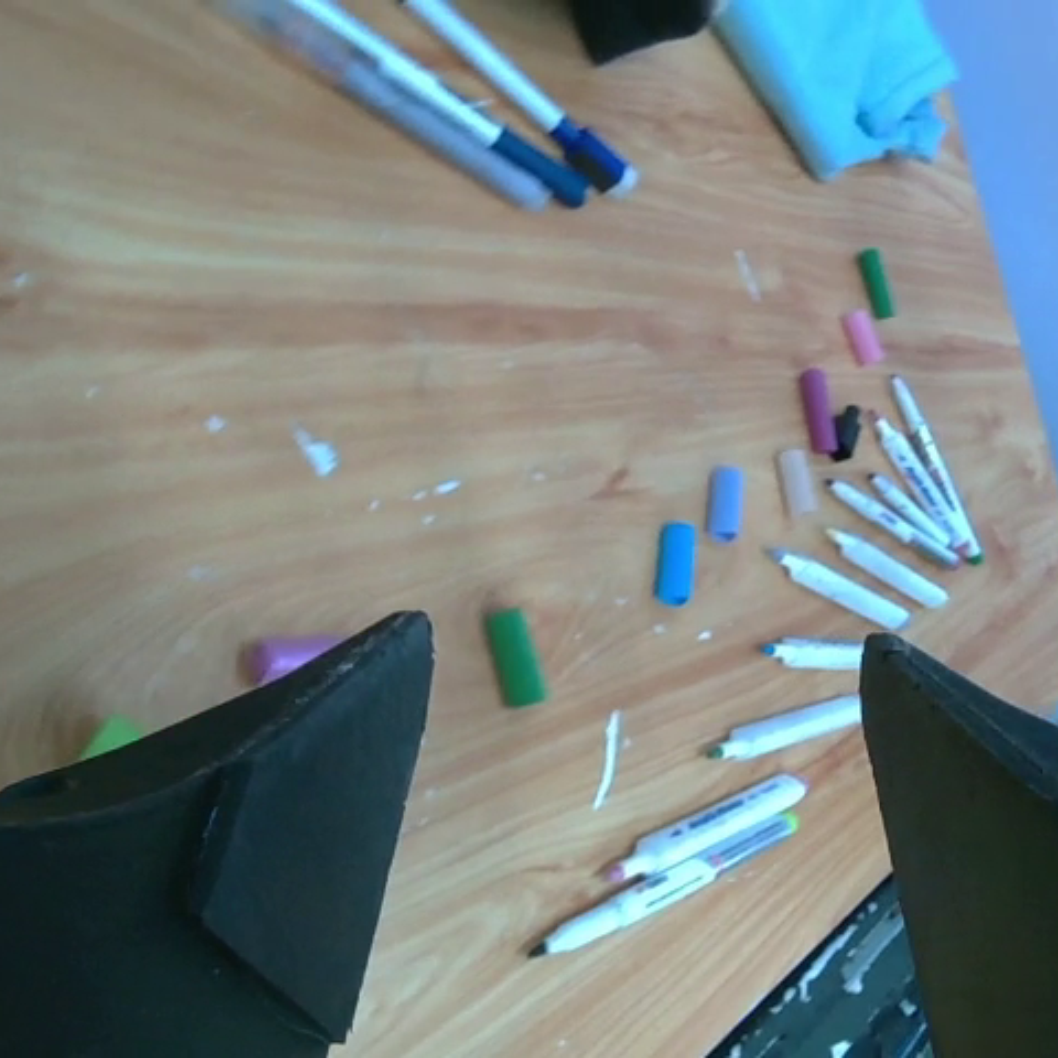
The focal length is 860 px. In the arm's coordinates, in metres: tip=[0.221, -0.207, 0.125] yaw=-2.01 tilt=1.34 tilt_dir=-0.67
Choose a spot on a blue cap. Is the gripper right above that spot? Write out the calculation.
Blue cap: at (673, 585)
Spot straight below the gripper: (331, 716)
Gap right in the image: about 0.121 m
Gap up in the image: about 0.065 m
Image right, in the arm's axes = (cos(yaw), sin(yaw)) = (cos(-2.01), sin(-2.01)) = (-0.425, -0.905)
Image up, in the arm's axes = (-sin(yaw), cos(yaw)) = (0.905, -0.425)
Move = gap right * image right + gap up * image up = 0.121 * (-0.425, -0.905) + 0.065 * (0.905, -0.425) = (0.007, -0.137) m
Target = tip + move = (0.221, -0.207) + (0.007, -0.137) = (0.228, -0.344) m
Length of the move = sqrt(0.007^2 + (-0.137)^2) = 0.137 m
Lined up (within 0.02 m)? 0.137 >= 0.02, so no
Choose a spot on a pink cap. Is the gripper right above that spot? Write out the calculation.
Pink cap: at (860, 329)
Spot straight below the gripper: (331, 716)
Gap right in the image: about 0.263 m
Gap up in the image: about 0.251 m
Image right, in the arm's axes = (cos(yaw), sin(yaw)) = (cos(-2.01), sin(-2.01)) = (-0.425, -0.905)
Image up, in the arm's axes = (-sin(yaw), cos(yaw)) = (0.905, -0.425)
Move = gap right * image right + gap up * image up = 0.263 * (-0.425, -0.905) + 0.251 * (0.905, -0.425) = (0.115, -0.345) m
Target = tip + move = (0.221, -0.207) + (0.115, -0.345) = (0.336, -0.552) m
Length of the move = sqrt(0.115^2 + (-0.345)^2) = 0.364 m
Lined up (within 0.02 m)? 0.364 >= 0.02, so no
